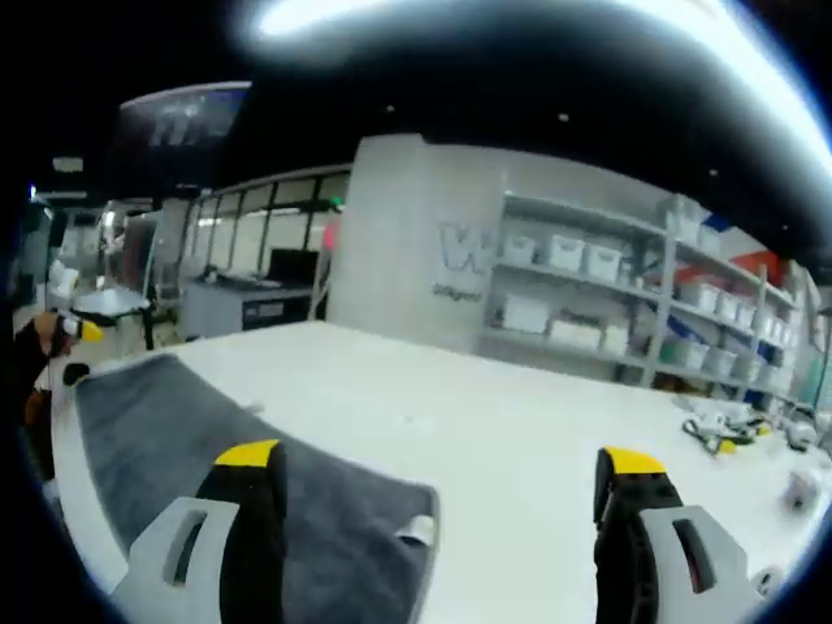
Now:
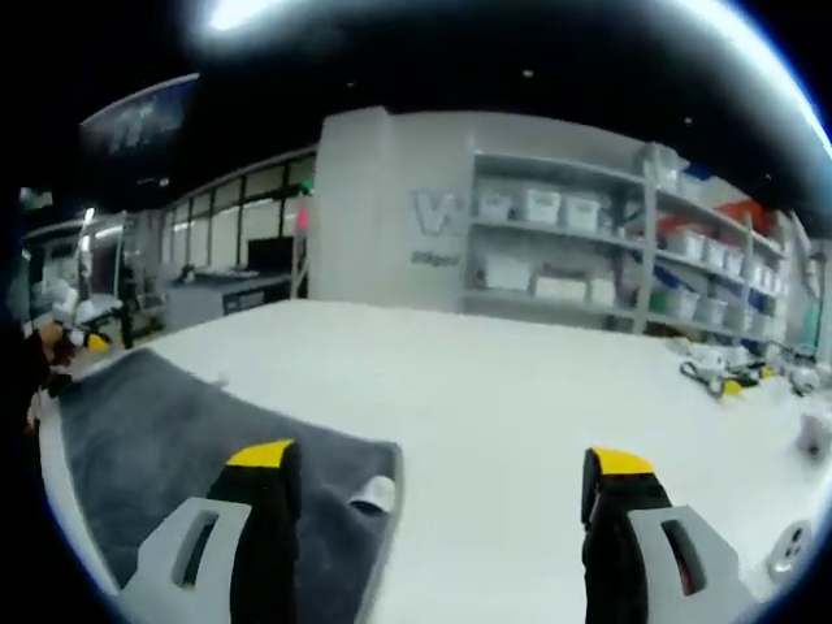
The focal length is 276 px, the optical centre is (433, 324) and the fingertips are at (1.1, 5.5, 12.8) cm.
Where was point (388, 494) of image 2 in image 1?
[428, 531]
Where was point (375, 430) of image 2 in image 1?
[410, 473]
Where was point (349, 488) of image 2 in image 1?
[393, 523]
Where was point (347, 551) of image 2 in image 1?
[398, 579]
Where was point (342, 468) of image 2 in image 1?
[385, 505]
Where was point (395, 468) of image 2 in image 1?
[434, 509]
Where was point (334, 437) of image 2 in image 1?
[374, 476]
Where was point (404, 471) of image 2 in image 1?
[440, 513]
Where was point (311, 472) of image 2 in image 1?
[356, 508]
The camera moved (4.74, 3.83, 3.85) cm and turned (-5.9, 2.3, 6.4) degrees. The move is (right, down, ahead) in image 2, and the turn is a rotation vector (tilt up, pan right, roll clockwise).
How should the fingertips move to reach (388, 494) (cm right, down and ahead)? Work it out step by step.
In image 1: (428, 531)
Lens distortion: too large to triangulate
Depth ≈ 20.5 cm
Right of the camera ≈ -4.0 cm
Down from the camera ≈ 14.8 cm
Offset = (right, down, depth) - fingertips = (-4.0, 14.8, 20.5) - (1.1, 5.5, 12.8) = (-5.1, 9.3, 7.7) cm
Would the fingertips close on that exact spot? no
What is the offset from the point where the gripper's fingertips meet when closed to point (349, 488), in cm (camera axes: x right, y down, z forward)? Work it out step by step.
In image 1: (393, 523)
Lens distortion: too large to triangulate
Depth ≈ 20.4 cm
Right of the camera ≈ -7.4 cm
Down from the camera ≈ 14.4 cm
Offset = (right, down, depth) - fingertips = (-7.4, 14.4, 20.4) - (1.1, 5.5, 12.8) = (-8.5, 8.9, 7.6) cm
Would the fingertips close on that exact spot? no
